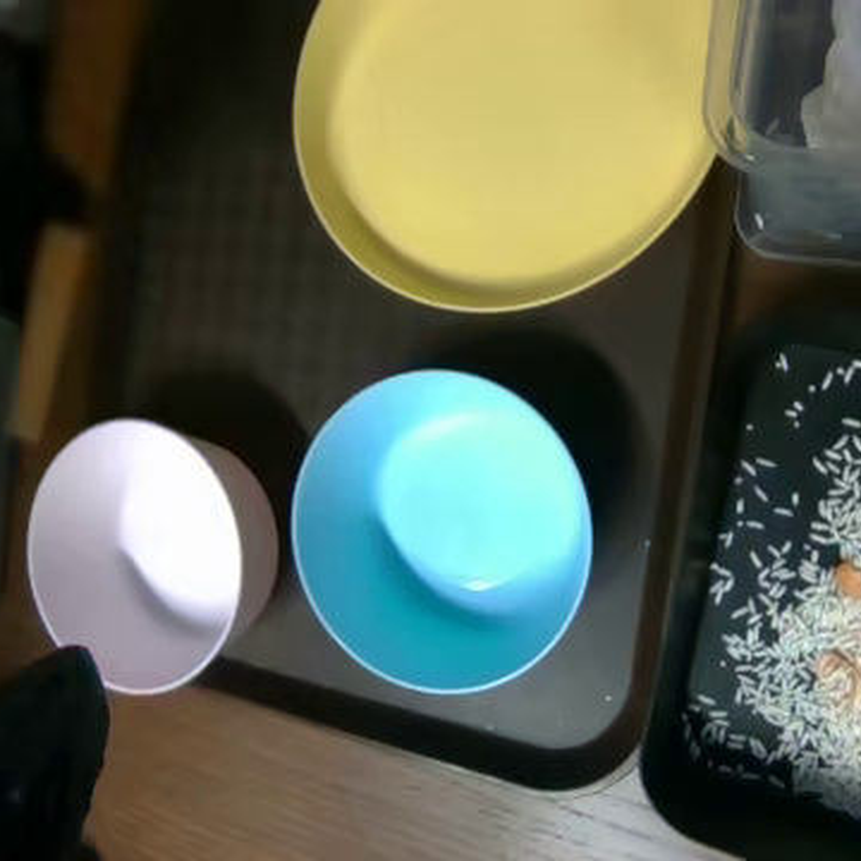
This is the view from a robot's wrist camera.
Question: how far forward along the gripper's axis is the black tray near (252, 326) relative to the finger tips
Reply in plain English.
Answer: In the gripper's forward direction, the gap from the tips to the black tray near (252, 326) measures 11.1 in.

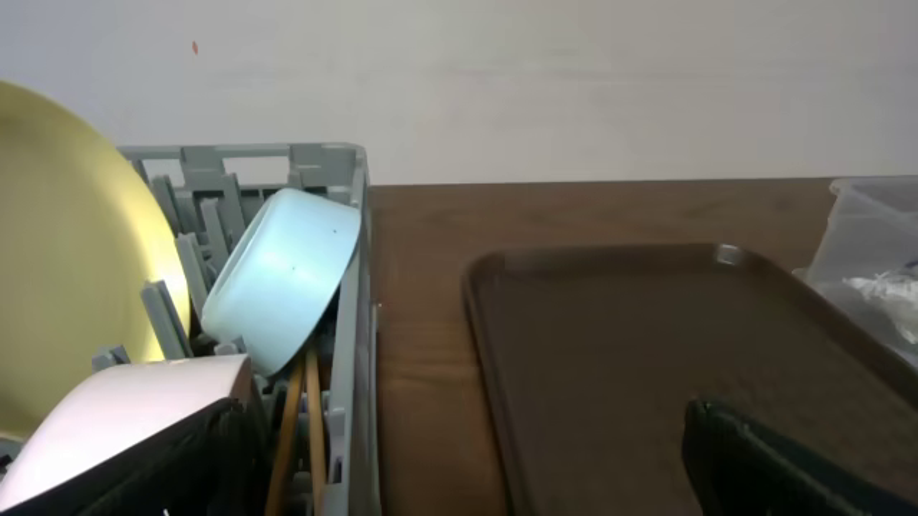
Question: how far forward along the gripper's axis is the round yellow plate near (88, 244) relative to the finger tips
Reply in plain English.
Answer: In the gripper's forward direction, the gap from the tips to the round yellow plate near (88, 244) measures 7.2 in.

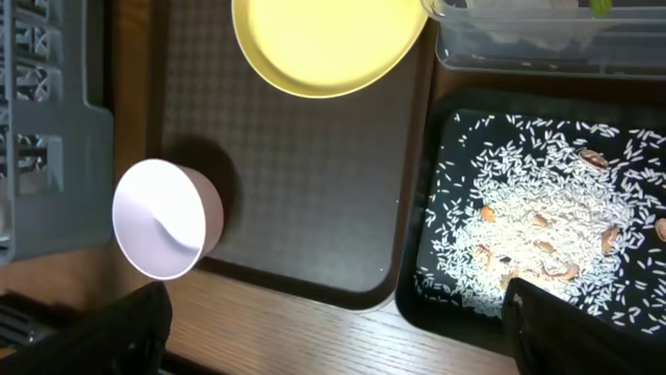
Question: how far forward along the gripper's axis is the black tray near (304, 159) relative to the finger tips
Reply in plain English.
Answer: In the gripper's forward direction, the gap from the tips to the black tray near (304, 159) measures 9.2 in.

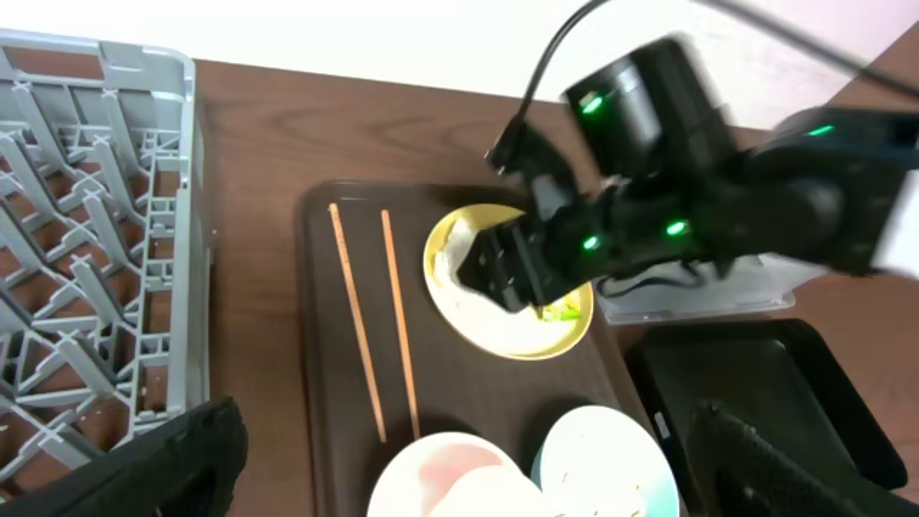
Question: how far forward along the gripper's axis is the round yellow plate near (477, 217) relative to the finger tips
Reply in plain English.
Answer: In the gripper's forward direction, the gap from the tips to the round yellow plate near (477, 217) measures 15.9 in.

